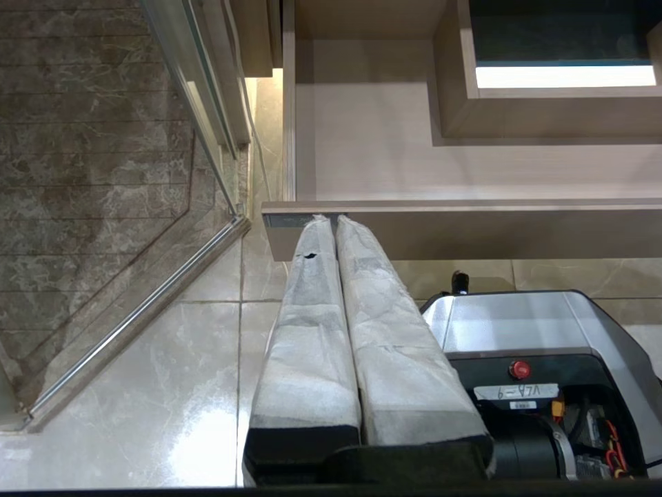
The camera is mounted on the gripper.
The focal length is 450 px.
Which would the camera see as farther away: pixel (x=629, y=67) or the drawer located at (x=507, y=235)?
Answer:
pixel (x=629, y=67)
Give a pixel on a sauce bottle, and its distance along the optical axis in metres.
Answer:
not in this picture
